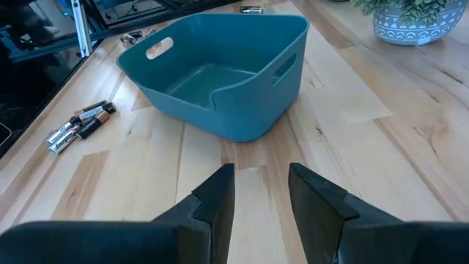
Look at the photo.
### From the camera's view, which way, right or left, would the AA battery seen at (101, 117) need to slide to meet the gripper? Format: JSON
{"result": "right"}

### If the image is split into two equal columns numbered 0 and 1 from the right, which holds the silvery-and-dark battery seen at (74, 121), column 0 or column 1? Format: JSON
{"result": "column 1"}

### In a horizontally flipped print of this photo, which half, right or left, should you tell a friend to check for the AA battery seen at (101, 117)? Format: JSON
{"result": "right"}

